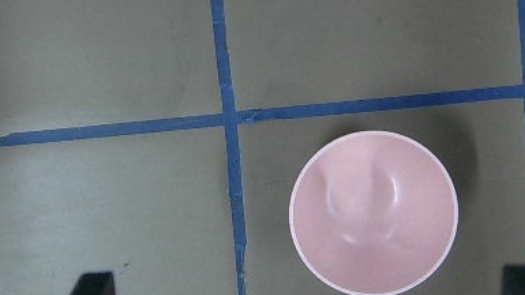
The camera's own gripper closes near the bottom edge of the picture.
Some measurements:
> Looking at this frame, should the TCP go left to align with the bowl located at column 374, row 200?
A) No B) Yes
A
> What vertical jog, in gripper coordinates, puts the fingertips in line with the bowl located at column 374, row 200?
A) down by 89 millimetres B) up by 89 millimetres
A
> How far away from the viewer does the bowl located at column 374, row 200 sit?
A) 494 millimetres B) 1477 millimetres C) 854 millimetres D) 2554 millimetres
A
